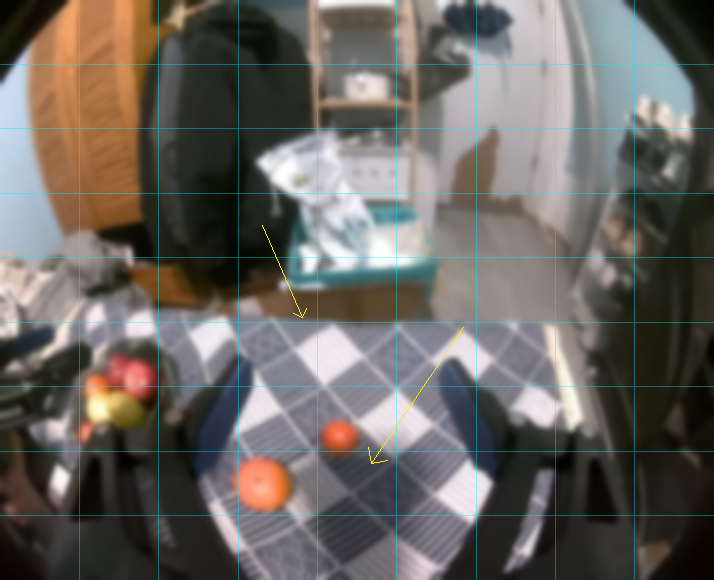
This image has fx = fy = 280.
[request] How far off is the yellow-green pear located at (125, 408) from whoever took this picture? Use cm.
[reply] 26.9 cm
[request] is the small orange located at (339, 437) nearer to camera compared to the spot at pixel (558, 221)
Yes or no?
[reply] Yes
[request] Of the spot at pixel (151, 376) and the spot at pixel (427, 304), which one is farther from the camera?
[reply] The spot at pixel (427, 304)
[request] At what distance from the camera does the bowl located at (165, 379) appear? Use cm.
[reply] 33.0 cm
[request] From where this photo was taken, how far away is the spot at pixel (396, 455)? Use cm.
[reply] 30.6 cm
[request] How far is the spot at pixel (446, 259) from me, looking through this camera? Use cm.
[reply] 125.6 cm
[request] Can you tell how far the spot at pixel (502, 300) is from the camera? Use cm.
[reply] 102.3 cm
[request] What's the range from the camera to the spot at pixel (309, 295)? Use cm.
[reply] 64.6 cm
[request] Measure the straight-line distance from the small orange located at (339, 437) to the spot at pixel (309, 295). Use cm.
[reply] 39.6 cm
